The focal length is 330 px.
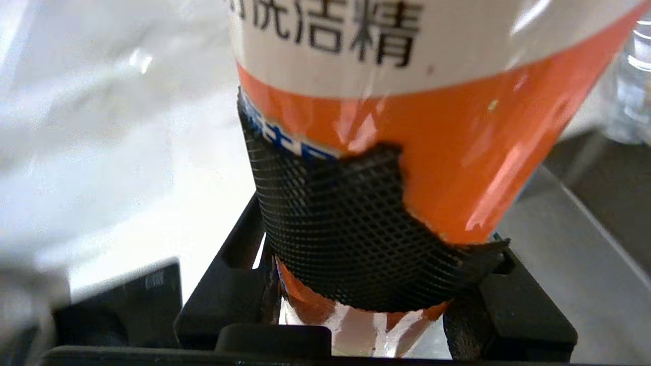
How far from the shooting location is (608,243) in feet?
2.114

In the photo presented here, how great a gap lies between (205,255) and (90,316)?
0.622 ft

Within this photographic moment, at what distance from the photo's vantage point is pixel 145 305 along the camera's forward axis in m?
0.486

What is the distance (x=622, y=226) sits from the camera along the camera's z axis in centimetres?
61.6

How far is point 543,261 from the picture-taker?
65.5 centimetres

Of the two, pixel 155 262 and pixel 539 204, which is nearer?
pixel 155 262

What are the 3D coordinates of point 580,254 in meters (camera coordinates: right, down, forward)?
(0.501, 0.133, 0.647)

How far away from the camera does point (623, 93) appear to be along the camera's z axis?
0.563 metres

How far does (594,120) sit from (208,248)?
681 millimetres

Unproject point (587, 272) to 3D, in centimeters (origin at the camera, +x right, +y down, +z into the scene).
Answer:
(50.0, 16.2, 62.8)

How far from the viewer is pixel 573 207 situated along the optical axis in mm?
698

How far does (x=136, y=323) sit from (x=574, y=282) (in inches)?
29.95

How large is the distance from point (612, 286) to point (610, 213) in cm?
13.7

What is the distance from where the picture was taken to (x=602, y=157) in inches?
23.91

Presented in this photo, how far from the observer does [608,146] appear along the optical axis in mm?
588

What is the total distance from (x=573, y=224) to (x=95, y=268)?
2.949ft

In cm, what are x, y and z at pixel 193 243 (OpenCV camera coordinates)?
(-21.7, 9.1, 53.8)

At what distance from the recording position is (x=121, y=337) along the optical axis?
472 millimetres

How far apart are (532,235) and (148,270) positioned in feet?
2.395
